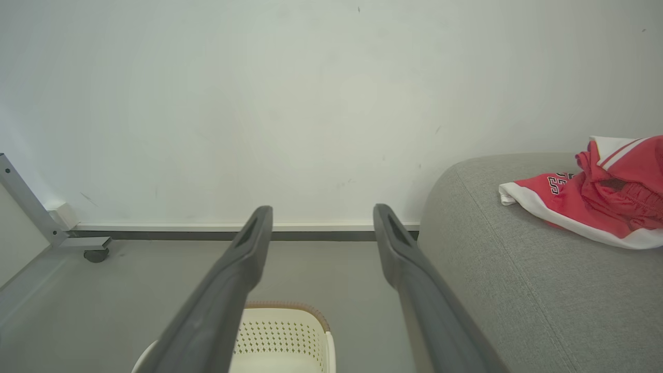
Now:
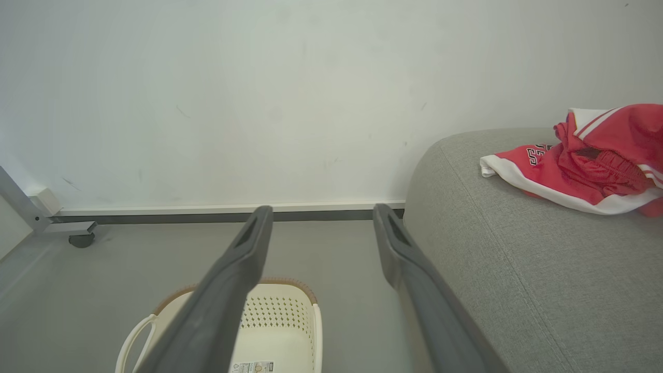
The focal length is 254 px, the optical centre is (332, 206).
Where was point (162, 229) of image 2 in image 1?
[175, 246]
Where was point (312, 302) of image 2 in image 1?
[324, 330]
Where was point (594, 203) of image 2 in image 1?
[622, 236]
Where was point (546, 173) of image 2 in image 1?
[569, 204]
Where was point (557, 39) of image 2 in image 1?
[573, 65]
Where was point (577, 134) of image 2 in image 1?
[600, 165]
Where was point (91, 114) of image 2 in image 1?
[113, 134]
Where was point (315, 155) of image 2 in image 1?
[328, 177]
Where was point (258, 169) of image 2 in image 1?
[271, 189]
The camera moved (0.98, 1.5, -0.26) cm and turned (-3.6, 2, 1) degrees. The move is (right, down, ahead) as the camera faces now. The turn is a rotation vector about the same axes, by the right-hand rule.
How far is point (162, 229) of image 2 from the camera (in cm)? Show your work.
Same point in image 1: (175, 246)
Lens distortion: small
With the camera's turn undone = (175, 246) rotated by (3.6, -2, -1) degrees = (164, 233)
Parallax in y = 233 - 229 = 4 px, too small to triangulate
Estimated depth ≈ 83.5 cm
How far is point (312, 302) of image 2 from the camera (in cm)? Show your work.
Same point in image 1: (324, 330)
Lens distortion: small
With the camera's turn undone = (324, 330) rotated by (3.6, -2, -1) degrees = (317, 311)
Parallax in y = 311 - 302 = 9 px, too small to triangulate
Estimated depth ≈ 45.7 cm
